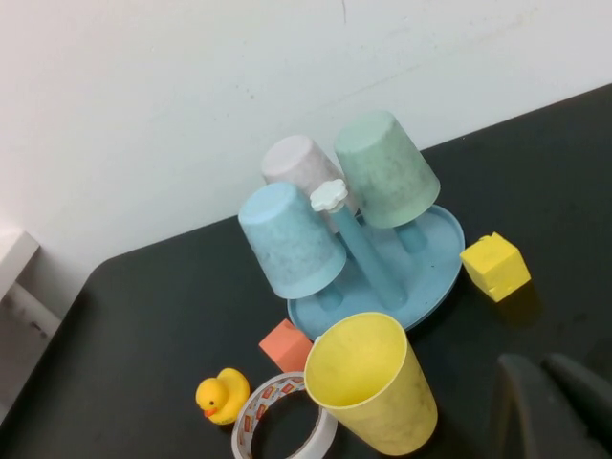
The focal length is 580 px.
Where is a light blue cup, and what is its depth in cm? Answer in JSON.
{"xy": [300, 255], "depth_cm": 46.7}
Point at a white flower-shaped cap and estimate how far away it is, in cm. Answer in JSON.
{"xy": [328, 198], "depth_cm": 43.5}
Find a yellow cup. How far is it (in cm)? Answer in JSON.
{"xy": [364, 375], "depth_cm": 41.5}
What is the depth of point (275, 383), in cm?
49.5
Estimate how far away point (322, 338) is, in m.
0.412
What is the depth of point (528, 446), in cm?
8.3
